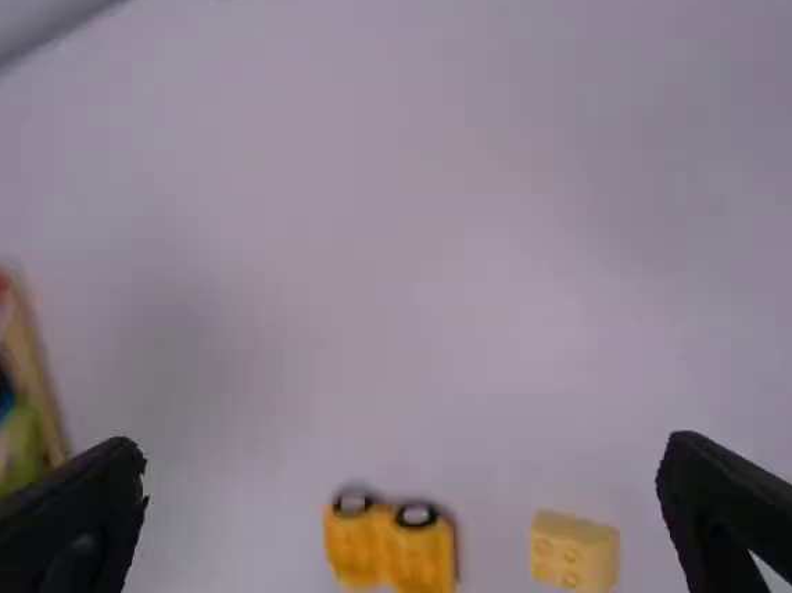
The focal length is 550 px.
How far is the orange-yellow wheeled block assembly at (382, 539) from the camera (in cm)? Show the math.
Physical size ≈ 9.4 cm
Edge pixels: (324, 536), (457, 545)
Size in the image = √((457 − 324)² + (545 − 536)²) = 133 px
Distance = focal length × physical size ÷ size in the image = 550 × 9.4 ÷ 133 = 38.9 cm
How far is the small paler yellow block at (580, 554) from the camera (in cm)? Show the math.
Physical size ≈ 5.3 cm
Edge pixels: (531, 543), (619, 563)
Size in the image = √((619 − 531)² + (563 − 543)²) = 90 px
Distance = focal length × physical size ÷ size in the image = 550 × 5.3 ÷ 90 = 32.4 cm
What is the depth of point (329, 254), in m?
0.374
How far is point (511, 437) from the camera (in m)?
0.338
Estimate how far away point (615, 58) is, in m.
0.282
